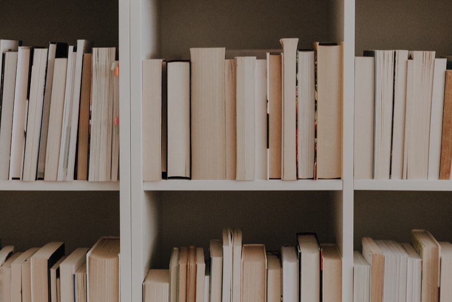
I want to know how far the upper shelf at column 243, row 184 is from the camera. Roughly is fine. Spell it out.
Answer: one thousand seventy-seven millimetres
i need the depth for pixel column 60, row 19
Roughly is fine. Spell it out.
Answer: one thousand three hundred thirteen millimetres
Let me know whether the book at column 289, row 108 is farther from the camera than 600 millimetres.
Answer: yes
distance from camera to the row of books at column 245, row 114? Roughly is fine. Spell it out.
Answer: one thousand sixty-six millimetres
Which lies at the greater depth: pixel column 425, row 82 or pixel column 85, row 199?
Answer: pixel column 85, row 199
